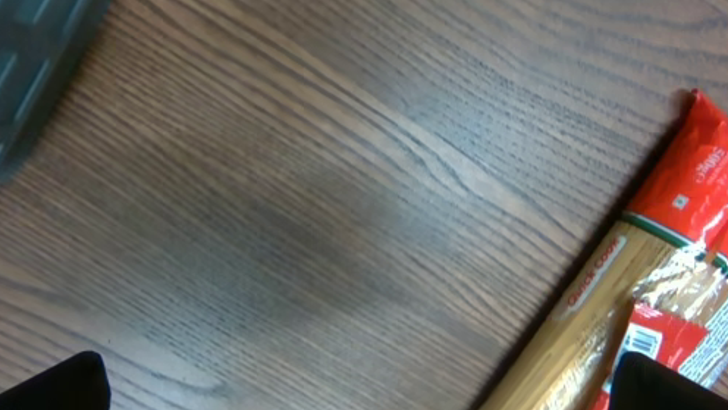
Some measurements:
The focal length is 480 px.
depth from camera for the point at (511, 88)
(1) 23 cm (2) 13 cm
1
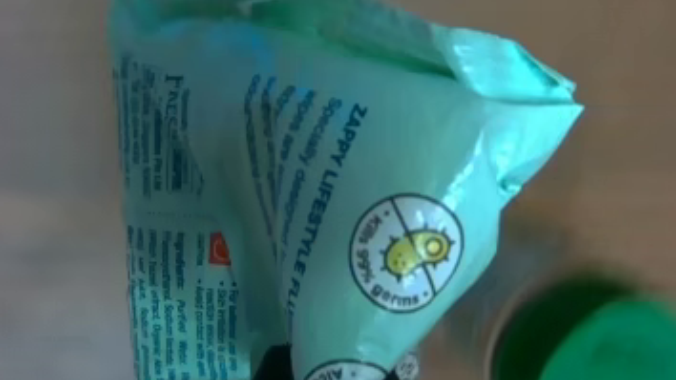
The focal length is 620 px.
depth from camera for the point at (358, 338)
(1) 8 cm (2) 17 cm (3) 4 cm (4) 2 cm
1
